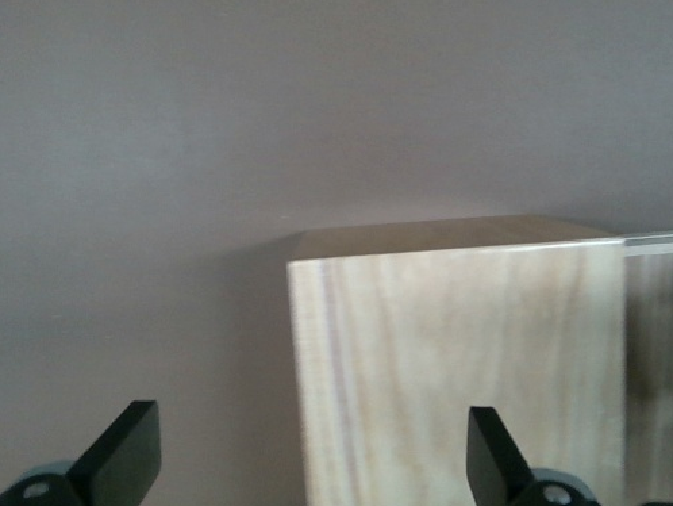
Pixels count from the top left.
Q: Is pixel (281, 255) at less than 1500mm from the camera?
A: yes
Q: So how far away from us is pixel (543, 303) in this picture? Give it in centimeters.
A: 40.1cm
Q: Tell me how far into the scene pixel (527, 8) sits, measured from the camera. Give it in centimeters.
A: 56.9cm
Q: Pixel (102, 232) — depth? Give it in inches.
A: 24.3in
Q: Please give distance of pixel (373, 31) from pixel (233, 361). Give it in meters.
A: 0.417m
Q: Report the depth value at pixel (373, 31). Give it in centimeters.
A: 57.6cm
